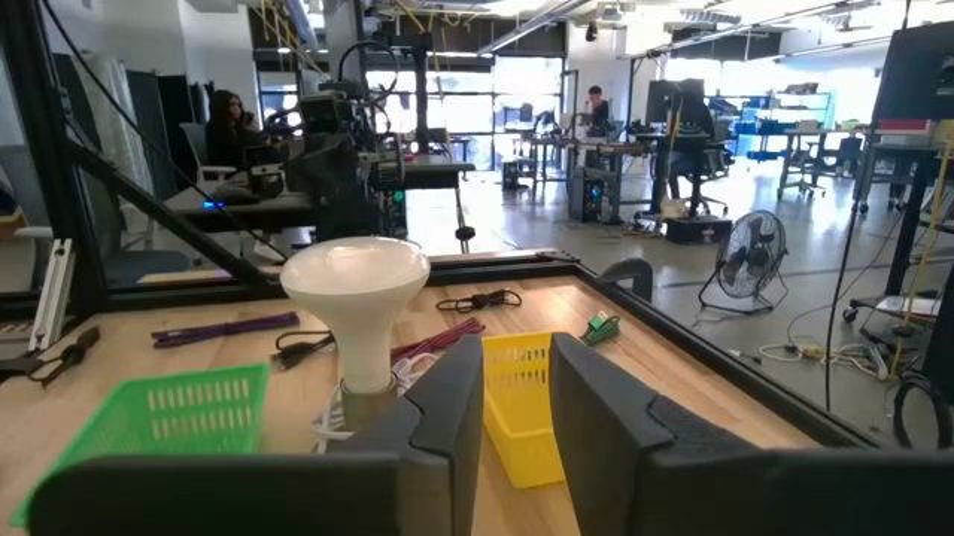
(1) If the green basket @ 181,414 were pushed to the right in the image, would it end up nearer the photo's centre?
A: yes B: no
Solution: A: yes
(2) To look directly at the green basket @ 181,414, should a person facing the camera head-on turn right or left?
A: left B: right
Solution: B: right
